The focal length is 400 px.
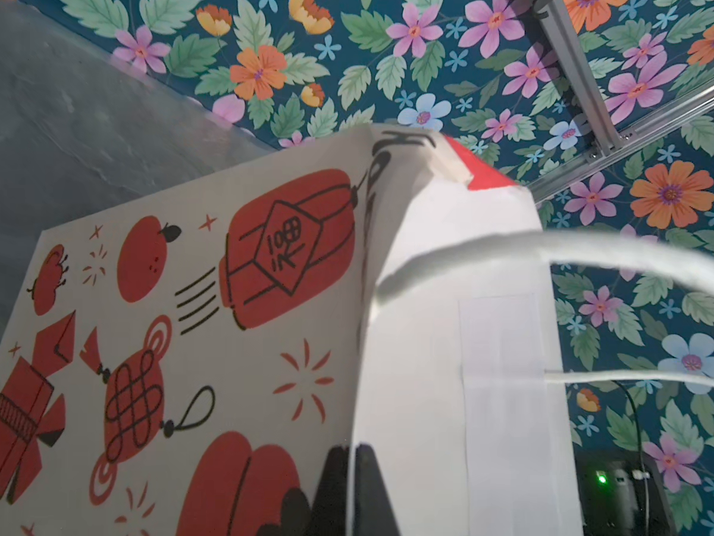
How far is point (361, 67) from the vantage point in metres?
0.541

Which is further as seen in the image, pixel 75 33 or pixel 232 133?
pixel 232 133

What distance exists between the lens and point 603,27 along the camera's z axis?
551mm

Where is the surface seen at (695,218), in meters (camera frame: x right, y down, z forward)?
(0.589, -0.083, 0.692)

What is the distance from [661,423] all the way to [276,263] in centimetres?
79.8

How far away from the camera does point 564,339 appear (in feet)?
2.571

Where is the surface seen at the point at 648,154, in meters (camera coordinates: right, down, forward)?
(0.557, -0.204, 0.751)

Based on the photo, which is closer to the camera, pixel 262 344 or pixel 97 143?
pixel 262 344

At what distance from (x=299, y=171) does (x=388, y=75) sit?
48.2 cm

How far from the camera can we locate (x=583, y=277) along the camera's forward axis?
0.782 m

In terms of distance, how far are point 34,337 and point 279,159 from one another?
15.3 centimetres

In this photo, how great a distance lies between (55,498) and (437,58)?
58.3cm

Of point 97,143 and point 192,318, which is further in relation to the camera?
point 97,143

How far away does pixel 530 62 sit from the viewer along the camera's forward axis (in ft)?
1.923

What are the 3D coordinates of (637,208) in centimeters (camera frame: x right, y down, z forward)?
(52.9, -10.6, 74.7)

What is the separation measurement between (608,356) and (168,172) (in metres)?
0.772

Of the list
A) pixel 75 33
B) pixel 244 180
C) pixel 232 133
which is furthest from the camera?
pixel 232 133

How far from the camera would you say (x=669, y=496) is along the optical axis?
659 millimetres

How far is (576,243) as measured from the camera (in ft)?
0.315

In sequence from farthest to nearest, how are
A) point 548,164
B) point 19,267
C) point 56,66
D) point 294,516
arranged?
point 548,164 → point 56,66 → point 19,267 → point 294,516

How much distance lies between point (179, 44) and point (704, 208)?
85.9 centimetres

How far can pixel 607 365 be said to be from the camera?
0.733 m

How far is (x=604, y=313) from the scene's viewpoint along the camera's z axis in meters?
0.751
